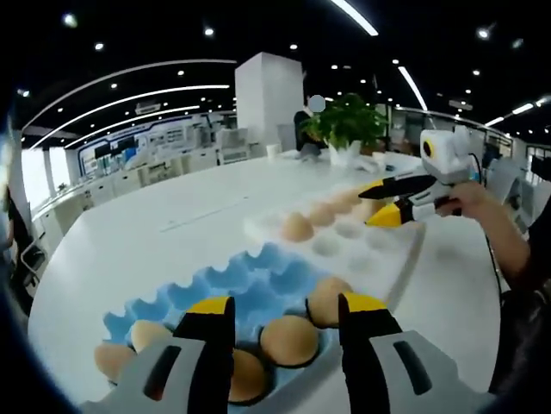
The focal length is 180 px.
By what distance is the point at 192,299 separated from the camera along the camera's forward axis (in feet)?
0.504

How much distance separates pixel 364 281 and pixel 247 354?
12.7 cm

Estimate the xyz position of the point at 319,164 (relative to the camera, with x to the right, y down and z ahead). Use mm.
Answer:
(178, -221, 829)

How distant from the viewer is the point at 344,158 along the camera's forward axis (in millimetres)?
741

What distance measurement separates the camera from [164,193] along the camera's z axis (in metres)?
0.586

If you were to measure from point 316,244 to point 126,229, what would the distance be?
0.453 metres

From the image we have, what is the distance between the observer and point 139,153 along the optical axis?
6.245 ft

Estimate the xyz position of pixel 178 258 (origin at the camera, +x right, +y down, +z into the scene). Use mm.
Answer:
(-165, 75, 251)

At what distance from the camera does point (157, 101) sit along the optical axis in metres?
4.065

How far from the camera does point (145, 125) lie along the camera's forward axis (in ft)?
14.804

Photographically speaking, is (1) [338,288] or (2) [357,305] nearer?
(2) [357,305]

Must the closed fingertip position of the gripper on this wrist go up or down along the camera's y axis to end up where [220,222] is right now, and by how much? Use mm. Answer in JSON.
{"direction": "up", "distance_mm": 27}

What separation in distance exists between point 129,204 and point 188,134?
5.983 meters

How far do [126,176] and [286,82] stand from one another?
123.45 inches

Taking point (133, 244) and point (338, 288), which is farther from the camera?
point (133, 244)

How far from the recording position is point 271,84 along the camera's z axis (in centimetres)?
272.8

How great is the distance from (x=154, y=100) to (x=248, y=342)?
21.747 feet

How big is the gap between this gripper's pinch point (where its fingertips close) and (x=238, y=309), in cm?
5.2

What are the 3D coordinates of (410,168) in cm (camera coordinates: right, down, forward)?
(67.1, -22.3, 76.8)

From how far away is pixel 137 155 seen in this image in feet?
6.130

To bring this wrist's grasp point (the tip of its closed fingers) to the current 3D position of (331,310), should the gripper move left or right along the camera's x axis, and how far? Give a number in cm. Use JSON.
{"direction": "right", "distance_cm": 4.0}

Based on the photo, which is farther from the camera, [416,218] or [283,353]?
[416,218]

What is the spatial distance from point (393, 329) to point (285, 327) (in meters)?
0.067

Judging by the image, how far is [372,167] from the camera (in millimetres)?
676

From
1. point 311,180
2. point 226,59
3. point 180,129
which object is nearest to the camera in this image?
point 311,180

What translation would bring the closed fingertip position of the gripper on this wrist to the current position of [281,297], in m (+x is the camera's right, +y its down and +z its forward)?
(0.002, 0.028, 0.031)

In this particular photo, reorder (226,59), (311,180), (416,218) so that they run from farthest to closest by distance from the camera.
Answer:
(226,59) > (311,180) > (416,218)
